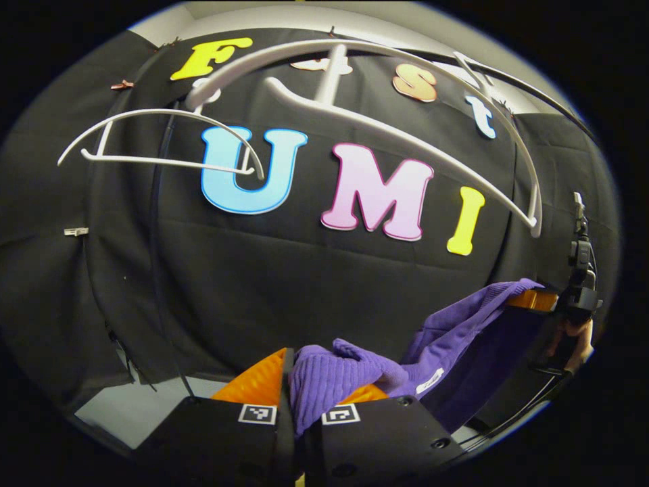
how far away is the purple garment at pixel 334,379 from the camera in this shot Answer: About 7.9 centimeters.
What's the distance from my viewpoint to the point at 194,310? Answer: About 62.0 centimeters.
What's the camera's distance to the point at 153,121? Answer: About 45.8 centimeters.
